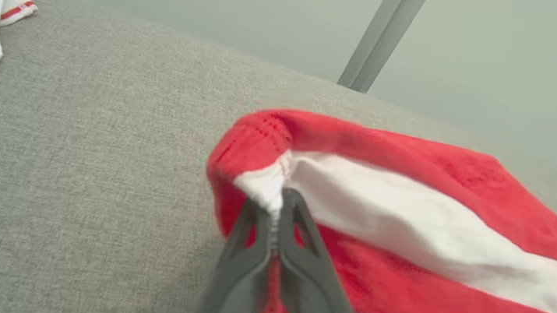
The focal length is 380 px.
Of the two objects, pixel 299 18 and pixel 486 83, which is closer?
pixel 299 18

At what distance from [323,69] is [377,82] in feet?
0.388

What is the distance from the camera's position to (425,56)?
74.7 cm

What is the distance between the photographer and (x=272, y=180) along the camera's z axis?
0.094 metres

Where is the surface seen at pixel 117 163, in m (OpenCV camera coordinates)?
(-0.084, 0.004, 0.197)

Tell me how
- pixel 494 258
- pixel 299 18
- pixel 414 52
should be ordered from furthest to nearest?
pixel 414 52 → pixel 299 18 → pixel 494 258

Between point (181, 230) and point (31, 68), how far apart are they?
0.146 meters

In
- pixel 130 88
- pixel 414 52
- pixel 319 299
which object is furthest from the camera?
pixel 414 52

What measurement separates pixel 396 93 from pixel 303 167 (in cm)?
73.6

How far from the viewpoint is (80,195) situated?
0.173 meters

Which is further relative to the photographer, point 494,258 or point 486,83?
point 486,83

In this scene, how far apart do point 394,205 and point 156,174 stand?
13.1 centimetres

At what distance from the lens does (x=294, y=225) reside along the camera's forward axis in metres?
0.092

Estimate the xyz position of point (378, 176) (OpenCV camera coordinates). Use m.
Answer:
(0.031, 0.006, 0.118)

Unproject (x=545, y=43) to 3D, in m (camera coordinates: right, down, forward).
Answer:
(0.508, -0.215, 0.746)

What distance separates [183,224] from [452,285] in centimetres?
12.0

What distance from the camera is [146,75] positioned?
0.271 metres

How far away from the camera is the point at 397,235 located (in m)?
0.122

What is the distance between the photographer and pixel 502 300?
5.56 inches

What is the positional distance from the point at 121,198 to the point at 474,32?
0.738 meters

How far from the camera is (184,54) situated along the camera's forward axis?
328mm

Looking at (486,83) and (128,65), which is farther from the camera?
(486,83)

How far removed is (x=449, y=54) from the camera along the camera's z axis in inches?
29.40
